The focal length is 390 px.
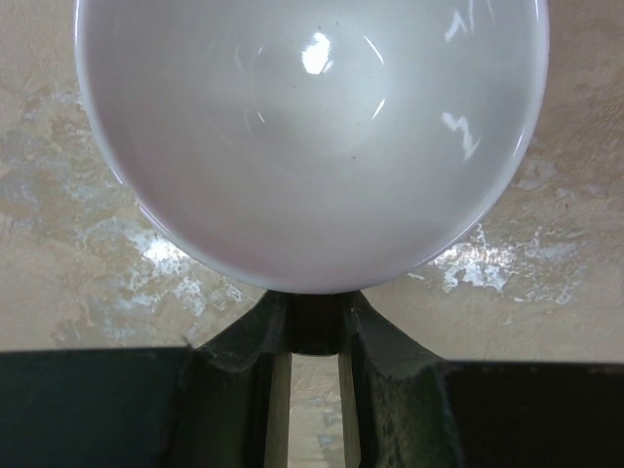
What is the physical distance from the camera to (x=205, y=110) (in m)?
0.136

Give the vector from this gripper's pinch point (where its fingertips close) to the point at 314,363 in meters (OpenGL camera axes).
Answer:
(-0.001, -0.049, -0.058)

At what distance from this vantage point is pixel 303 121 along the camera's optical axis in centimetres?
16.1

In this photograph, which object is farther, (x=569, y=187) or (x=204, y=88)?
(x=569, y=187)

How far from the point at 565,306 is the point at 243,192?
16.4 cm

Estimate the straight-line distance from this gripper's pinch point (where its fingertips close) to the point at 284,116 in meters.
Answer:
0.071

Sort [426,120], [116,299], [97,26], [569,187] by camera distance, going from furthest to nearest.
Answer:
[116,299] → [569,187] → [426,120] → [97,26]

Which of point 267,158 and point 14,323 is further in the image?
point 14,323

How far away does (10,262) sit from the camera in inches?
8.16

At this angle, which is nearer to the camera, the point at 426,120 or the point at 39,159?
the point at 426,120

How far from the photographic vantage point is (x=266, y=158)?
0.149m

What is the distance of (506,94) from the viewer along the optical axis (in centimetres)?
9.8

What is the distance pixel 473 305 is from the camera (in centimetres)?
19.0

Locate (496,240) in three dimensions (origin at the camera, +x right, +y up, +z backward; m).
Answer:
(0.084, 0.000, -0.180)

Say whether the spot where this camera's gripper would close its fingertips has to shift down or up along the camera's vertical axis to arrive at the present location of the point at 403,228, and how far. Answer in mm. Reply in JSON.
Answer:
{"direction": "up", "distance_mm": 21}

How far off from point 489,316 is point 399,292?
0.047 m

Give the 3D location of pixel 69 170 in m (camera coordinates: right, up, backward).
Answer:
(-0.125, 0.035, -0.190)

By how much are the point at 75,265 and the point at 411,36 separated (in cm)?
19.7

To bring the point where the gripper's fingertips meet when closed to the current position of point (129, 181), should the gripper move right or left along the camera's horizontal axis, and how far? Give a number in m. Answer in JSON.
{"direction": "left", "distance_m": 0.050}

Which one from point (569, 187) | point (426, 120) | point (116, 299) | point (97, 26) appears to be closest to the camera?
point (97, 26)

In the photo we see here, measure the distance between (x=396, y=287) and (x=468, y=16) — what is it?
122mm

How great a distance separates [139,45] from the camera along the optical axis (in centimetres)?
11.1

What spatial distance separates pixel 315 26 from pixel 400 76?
0.130 ft

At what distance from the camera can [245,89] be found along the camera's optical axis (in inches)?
5.91

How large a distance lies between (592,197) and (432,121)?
99mm

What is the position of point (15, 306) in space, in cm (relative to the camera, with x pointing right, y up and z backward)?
(-17.3, -3.8, -21.5)

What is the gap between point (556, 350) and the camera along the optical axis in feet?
0.631
